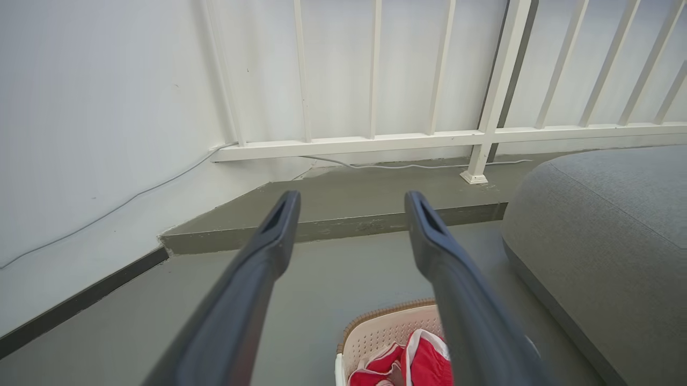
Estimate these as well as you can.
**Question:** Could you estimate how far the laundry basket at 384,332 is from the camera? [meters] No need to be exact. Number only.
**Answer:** 0.47

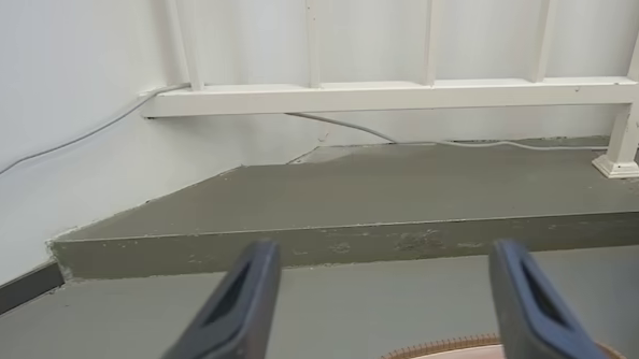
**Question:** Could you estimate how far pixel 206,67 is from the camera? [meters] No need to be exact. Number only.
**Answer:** 0.96

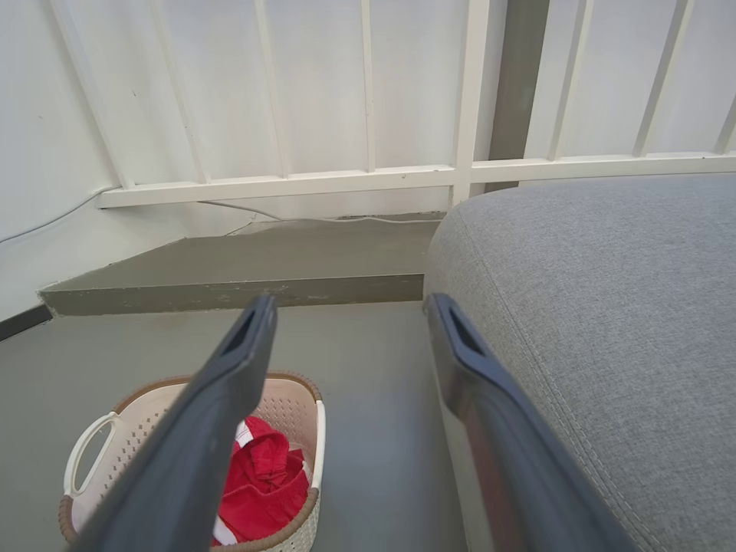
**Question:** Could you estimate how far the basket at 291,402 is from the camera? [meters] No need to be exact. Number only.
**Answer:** 0.53

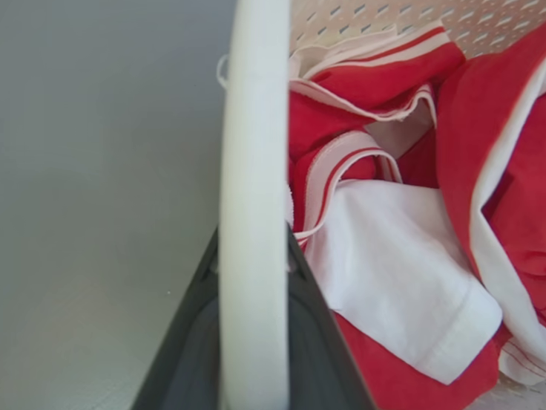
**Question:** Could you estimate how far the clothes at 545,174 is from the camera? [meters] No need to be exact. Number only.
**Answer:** 0.17

